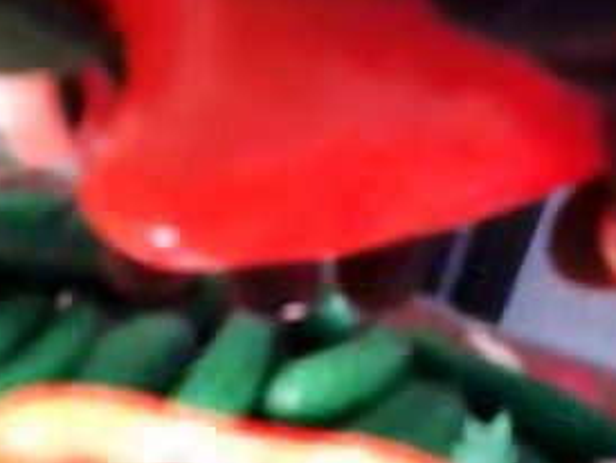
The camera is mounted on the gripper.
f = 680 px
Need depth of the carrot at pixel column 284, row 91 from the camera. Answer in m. 0.085 m
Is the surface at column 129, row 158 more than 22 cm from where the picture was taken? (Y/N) N
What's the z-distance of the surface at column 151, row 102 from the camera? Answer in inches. 3.5 in
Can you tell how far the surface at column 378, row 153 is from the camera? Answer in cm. 9.2 cm
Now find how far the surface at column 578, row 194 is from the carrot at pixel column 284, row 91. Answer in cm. 5.7 cm
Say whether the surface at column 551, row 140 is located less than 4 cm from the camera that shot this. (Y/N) N
